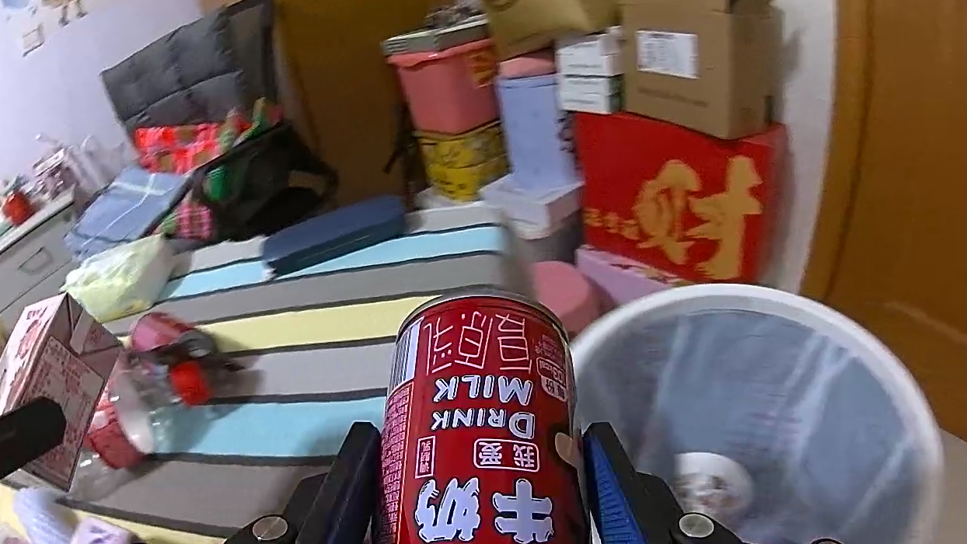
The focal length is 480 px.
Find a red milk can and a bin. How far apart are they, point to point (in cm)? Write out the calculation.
Red milk can: at (480, 478), depth: about 8.6 cm
Bin: at (875, 361), depth: about 22.1 cm
Difference across the image: about 24.9 cm
Depth difference = 22.1 - 8.6 = 13.5 cm
Distance = sqrt(difference across the image^2 + depth difference^2) = sqrt(24.9^2 + 13.5^2) = 28.3 cm
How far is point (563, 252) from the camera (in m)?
1.028
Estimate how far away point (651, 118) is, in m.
0.742
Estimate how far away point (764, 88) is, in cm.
60.7
